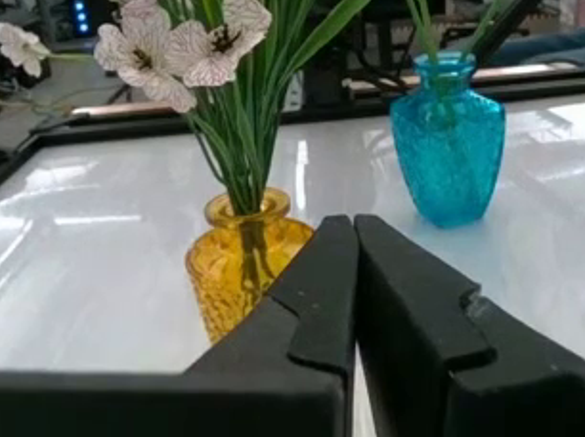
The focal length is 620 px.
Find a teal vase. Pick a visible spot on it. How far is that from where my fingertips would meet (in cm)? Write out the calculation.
Where the fingertips would meet: at (353, 255), depth: about 11.0 cm
Teal vase: at (450, 123), depth: about 45.5 cm
Forward = object depth - fingertip depth = 45.5 - 11.0 = 34.5 cm
Right of the fingertips: about 10.3 cm
Down from the fingertips: about -3.7 cm
Straight-line distance = sqrt(forward^2 + right^2 + down^2) = sqrt(34.5^2 + 10.3^2 + (-3.7)^2) = 36.2 cm
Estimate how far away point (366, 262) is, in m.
0.09
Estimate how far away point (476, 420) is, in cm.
5.2
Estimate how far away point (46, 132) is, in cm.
78.3
